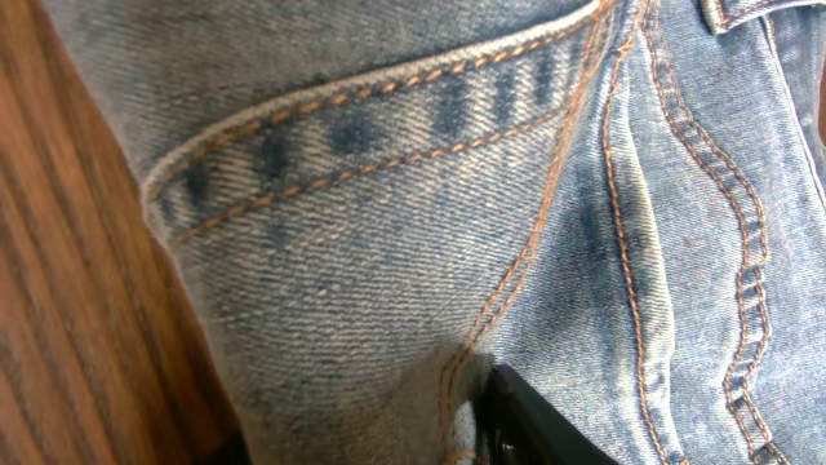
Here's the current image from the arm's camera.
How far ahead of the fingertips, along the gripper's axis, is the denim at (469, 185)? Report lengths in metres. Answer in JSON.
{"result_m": 0.006}

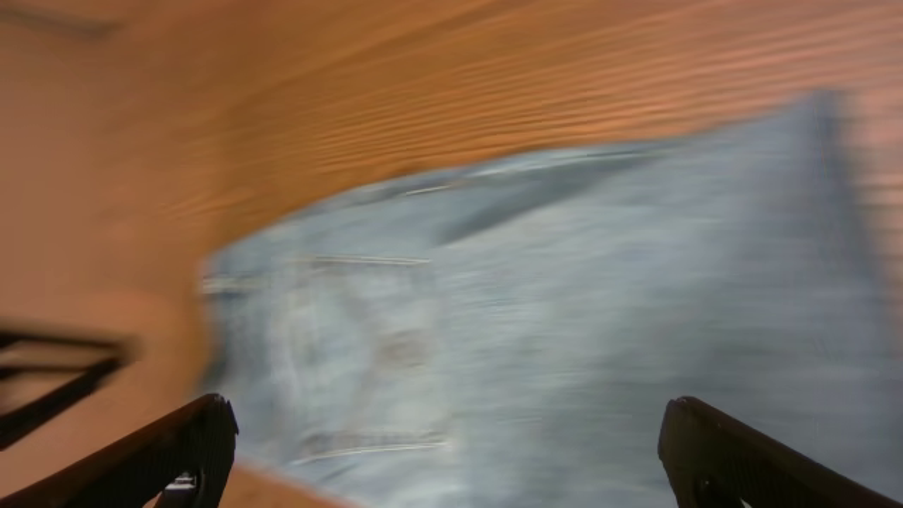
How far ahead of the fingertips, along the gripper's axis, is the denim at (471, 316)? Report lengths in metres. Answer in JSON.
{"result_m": 0.165}

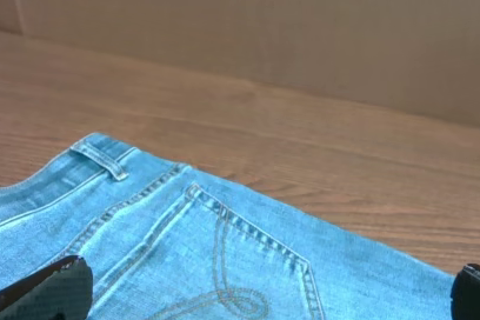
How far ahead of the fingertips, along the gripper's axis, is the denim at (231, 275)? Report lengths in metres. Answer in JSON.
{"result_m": 0.134}

